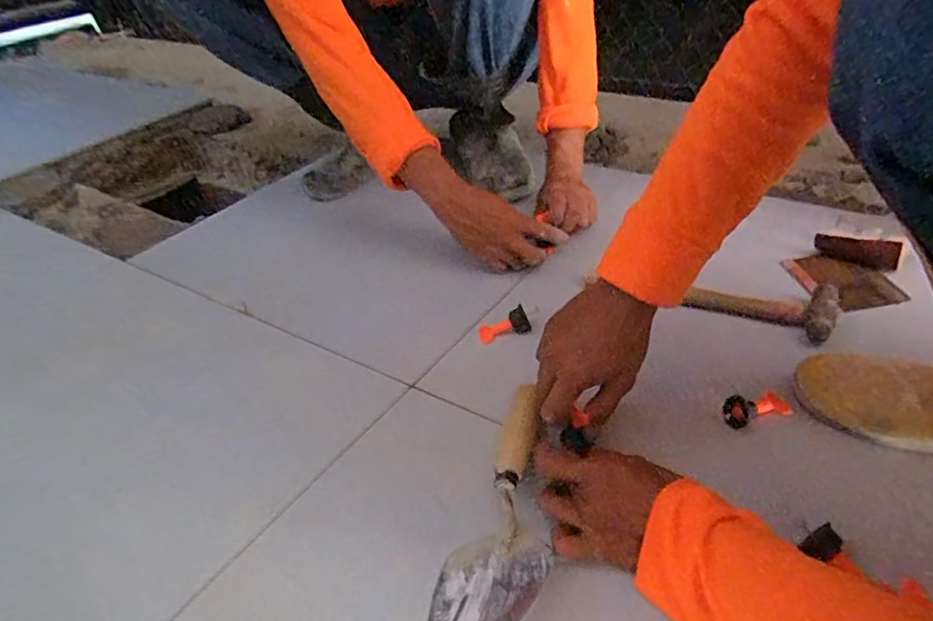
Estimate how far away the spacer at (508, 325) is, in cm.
69.6
